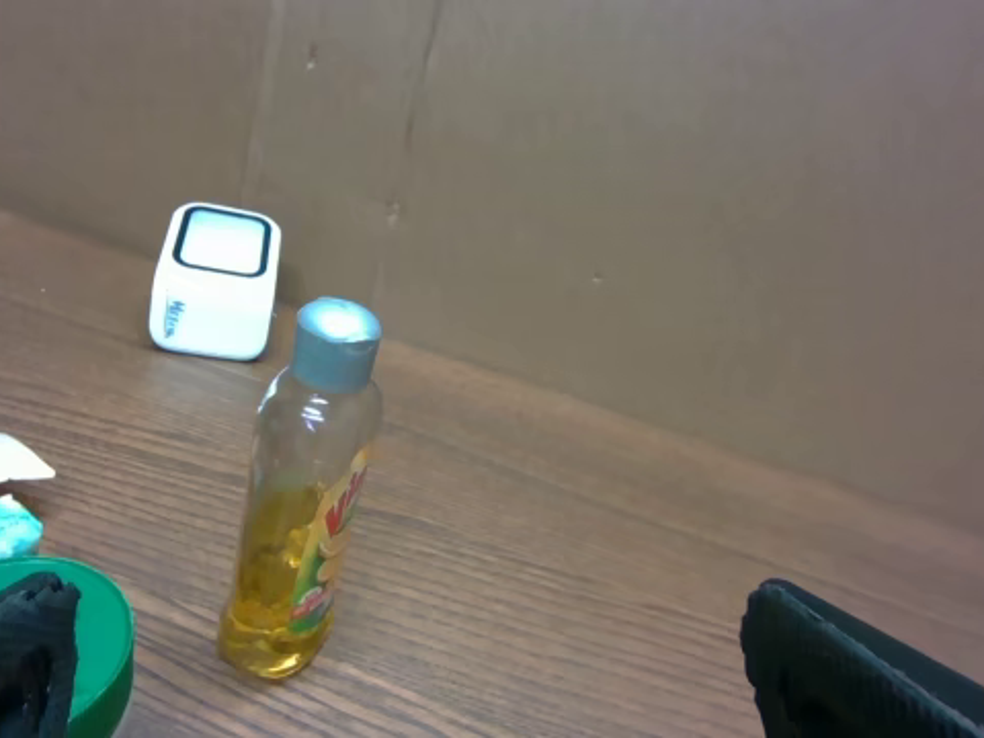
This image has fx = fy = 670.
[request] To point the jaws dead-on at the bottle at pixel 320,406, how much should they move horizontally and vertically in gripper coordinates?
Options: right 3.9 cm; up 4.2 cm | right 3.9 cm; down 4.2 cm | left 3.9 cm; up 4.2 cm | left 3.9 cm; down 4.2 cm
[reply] left 3.9 cm; down 4.2 cm
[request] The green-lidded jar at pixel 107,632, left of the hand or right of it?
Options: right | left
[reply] left
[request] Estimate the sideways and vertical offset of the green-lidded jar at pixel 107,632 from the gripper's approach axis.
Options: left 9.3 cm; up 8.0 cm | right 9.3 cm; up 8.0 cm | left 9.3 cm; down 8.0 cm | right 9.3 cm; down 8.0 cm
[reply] left 9.3 cm; down 8.0 cm
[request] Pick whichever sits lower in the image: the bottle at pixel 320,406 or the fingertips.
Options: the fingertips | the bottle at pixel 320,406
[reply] the fingertips
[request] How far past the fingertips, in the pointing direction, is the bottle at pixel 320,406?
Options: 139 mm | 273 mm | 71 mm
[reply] 139 mm
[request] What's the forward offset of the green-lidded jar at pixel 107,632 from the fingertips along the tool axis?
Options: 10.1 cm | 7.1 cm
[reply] 7.1 cm
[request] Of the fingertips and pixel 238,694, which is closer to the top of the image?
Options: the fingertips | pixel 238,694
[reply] the fingertips
